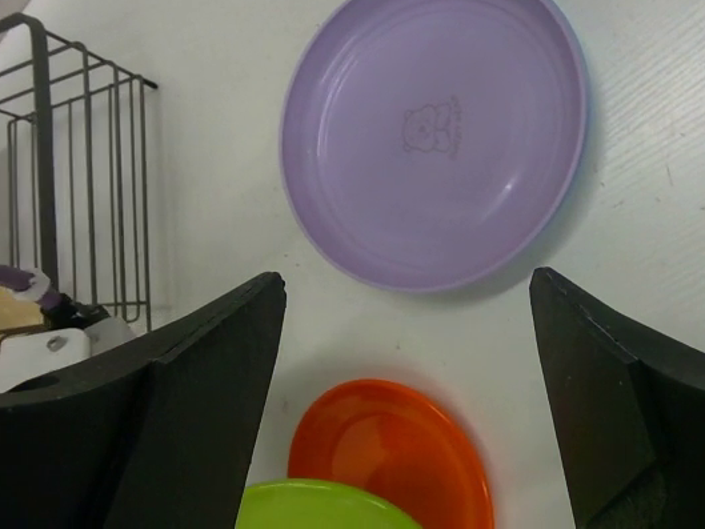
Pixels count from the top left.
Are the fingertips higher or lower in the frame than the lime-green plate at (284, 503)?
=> higher
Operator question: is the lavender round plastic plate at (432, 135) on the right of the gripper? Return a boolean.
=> true
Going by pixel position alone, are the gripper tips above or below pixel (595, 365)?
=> above
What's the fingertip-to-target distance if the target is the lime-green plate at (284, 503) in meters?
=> 0.200 metres
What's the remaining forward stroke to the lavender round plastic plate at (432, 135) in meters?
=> 0.168 metres
